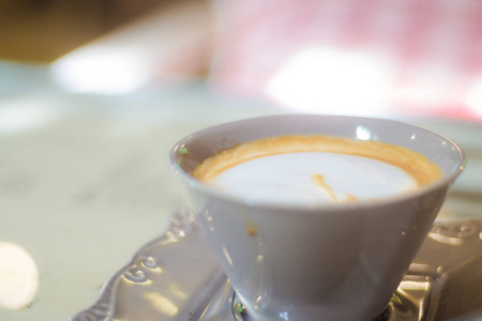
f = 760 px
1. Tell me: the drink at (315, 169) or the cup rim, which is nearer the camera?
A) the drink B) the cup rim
B
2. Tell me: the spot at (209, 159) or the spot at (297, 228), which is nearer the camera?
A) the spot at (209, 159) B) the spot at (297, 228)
B
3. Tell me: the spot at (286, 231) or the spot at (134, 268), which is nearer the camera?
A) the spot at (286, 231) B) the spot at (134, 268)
A
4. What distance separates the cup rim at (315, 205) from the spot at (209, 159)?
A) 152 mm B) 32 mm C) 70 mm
C
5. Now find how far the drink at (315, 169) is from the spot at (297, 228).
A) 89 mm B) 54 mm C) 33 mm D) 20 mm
B
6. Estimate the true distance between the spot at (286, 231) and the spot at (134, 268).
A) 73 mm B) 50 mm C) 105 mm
A
